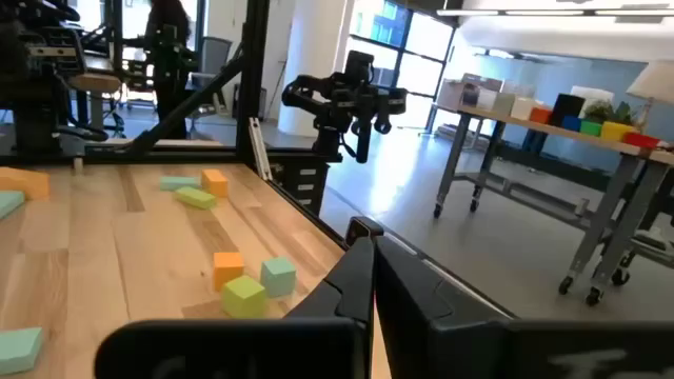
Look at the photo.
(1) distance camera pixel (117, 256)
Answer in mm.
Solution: 388 millimetres
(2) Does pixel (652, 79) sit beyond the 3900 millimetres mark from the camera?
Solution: No
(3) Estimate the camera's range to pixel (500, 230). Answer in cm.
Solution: 317.2 centimetres
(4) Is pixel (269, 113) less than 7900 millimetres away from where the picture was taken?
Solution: Yes
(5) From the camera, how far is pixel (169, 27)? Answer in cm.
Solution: 175.8 centimetres
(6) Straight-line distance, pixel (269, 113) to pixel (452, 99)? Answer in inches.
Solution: 119.0 inches
